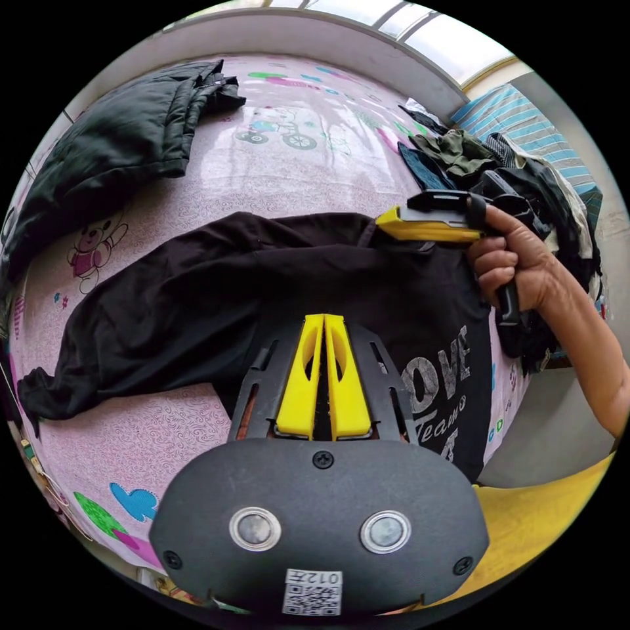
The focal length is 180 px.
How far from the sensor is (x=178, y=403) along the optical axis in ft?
0.48

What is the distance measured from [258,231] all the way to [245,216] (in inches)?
0.98

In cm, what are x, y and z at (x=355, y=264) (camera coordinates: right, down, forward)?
(4.4, -6.5, 20.7)

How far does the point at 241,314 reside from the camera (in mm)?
168

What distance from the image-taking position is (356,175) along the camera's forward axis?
0.26 metres

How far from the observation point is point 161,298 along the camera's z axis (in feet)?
0.46

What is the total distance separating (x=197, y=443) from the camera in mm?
144

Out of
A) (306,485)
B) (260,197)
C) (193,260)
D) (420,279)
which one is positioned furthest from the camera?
(420,279)

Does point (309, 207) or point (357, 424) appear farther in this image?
point (309, 207)

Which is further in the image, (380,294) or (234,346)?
(380,294)

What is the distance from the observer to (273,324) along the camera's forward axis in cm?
18.2

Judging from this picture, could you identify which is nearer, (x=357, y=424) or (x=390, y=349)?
(x=357, y=424)

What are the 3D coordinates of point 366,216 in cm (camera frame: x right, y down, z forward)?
(7.0, -15.0, 23.6)

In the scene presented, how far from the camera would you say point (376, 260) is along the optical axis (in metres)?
0.22

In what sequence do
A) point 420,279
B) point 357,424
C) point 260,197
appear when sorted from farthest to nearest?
point 420,279 > point 260,197 > point 357,424

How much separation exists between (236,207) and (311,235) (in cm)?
10.1

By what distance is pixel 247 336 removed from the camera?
175mm

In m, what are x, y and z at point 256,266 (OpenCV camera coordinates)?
(-0.059, -0.052, 0.169)

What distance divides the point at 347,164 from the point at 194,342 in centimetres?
36.7

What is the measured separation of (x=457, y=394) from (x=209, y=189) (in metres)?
0.51

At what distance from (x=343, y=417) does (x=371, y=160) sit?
1.458ft

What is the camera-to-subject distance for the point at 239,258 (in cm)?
16.6

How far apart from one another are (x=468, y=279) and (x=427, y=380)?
26.6 centimetres
